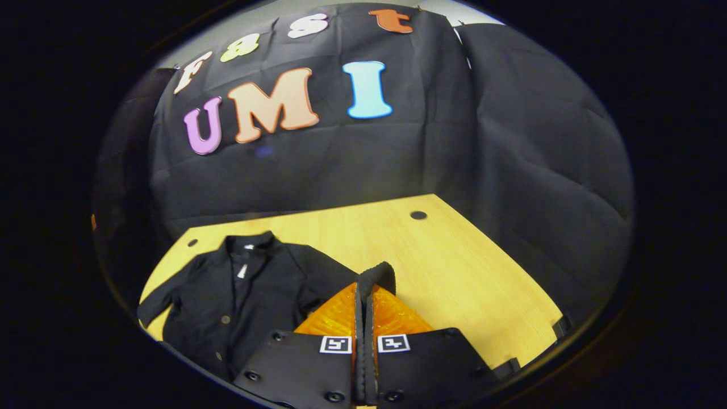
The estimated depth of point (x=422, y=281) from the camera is 0.323 m.
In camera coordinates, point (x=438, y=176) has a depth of 0.746 m.
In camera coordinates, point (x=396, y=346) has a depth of 0.062 m.
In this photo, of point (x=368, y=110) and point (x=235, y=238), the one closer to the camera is point (x=235, y=238).
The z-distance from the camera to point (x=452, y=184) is 0.775 m.
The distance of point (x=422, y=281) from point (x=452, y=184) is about 0.640 m.
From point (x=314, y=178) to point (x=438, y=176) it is 0.524 m.
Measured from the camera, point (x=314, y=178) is 0.723 m away.
